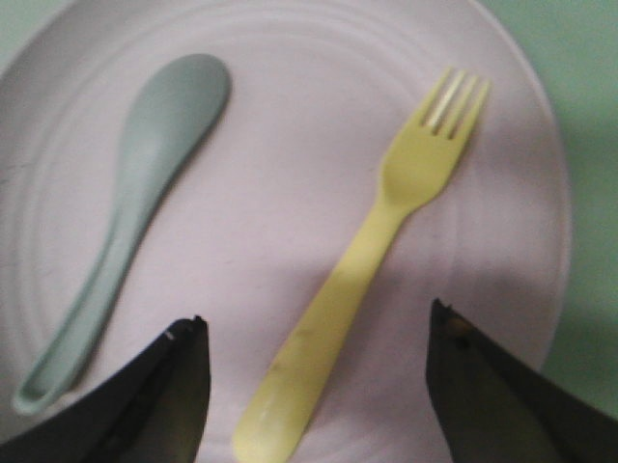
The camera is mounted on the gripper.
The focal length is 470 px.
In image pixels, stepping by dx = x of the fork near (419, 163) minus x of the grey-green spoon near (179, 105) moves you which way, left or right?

right

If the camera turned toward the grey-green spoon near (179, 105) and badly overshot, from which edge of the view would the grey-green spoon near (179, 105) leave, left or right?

right

